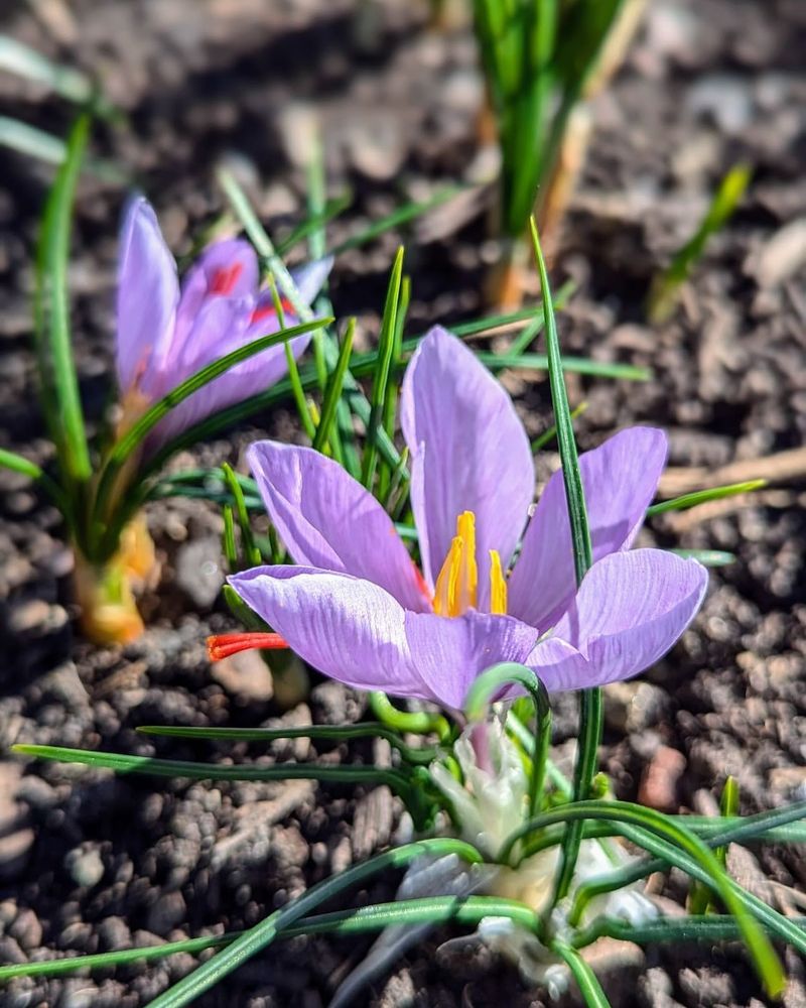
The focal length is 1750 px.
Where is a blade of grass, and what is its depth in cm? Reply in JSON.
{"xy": [214, 768], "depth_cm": 21.4}
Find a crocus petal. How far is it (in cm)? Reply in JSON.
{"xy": [463, 455], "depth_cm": 21.9}
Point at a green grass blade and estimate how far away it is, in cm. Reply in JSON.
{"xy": [580, 565], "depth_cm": 20.0}
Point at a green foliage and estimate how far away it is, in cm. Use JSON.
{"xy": [697, 243], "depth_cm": 30.4}
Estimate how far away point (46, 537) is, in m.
0.28
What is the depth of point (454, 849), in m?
0.22
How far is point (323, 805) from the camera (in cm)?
24.9
